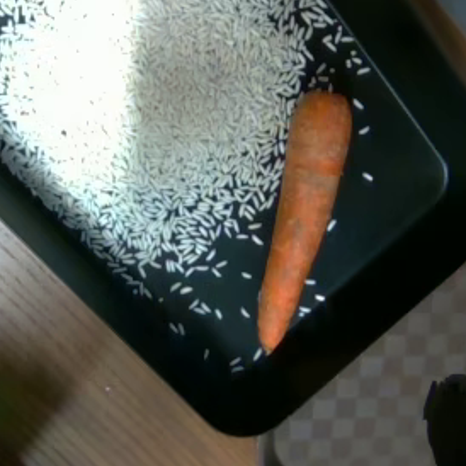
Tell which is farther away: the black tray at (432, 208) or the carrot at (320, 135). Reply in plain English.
Between the black tray at (432, 208) and the carrot at (320, 135), the object deeper in the scene is the black tray.

